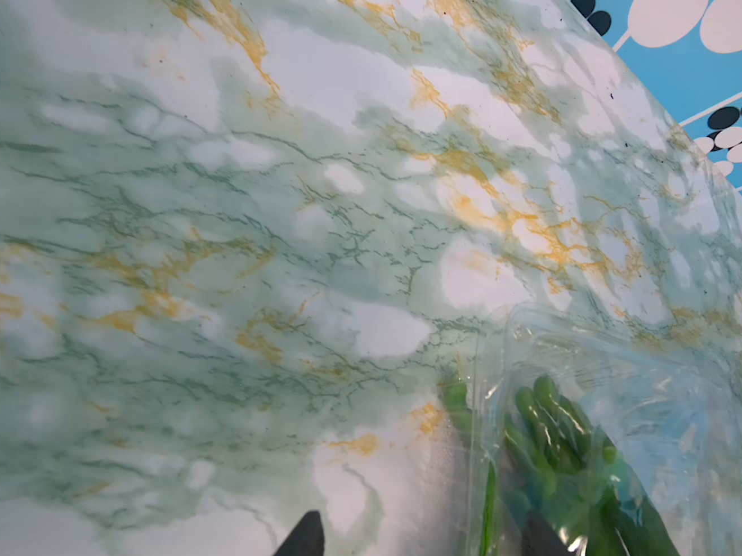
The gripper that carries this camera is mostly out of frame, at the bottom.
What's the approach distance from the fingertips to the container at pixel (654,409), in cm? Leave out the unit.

14.7

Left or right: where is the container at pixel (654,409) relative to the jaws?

right

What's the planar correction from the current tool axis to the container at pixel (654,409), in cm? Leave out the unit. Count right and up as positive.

[16.7, -8.6]

